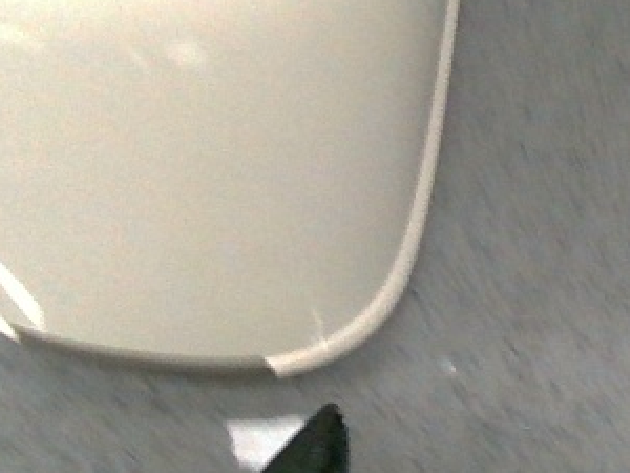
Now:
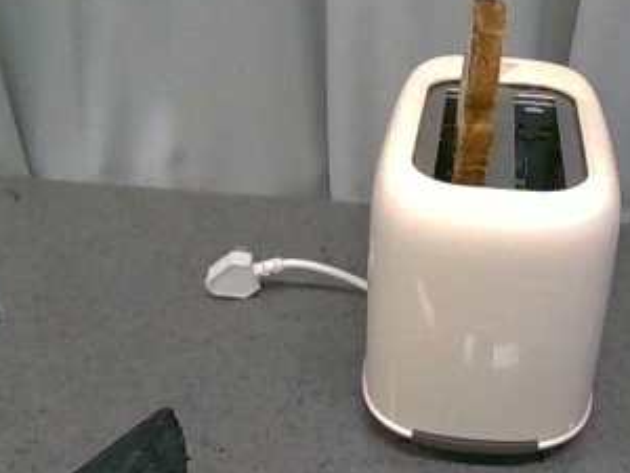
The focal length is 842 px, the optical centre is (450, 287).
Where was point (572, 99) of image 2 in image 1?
out of view
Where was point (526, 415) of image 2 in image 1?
[231, 316]
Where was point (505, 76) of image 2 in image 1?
out of view
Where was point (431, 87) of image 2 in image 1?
out of view
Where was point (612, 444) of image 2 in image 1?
[446, 334]
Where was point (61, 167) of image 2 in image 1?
out of view
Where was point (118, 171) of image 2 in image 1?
out of view
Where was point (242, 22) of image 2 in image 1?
out of view
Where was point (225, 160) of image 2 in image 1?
out of view
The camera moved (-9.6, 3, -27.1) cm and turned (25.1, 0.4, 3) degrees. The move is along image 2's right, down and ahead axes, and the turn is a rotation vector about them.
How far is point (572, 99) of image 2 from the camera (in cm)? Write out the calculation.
Same point in image 1: out of view, so can't triangulate
Depth ≈ 51.5 cm
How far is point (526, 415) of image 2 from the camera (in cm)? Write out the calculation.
Same point in image 1: (231, 316)
Lens distortion: small
With the camera's turn undone = (231, 316) rotated by (-25.1, -0.4, -3) degrees = (209, 732)
Disparity in x = 209 − 526 = -317 px
Pixels from centre = 209 − 450 = -241 px
Depth = (focal length × move right − pixels from centre × move ahead) / disparity = (842 × (-9.6) − (-241) × (-27.1)) / (-317) = (-8083.2 − 6531.1) / (-317) = -14614.3 / (-317) = 46.1 cm
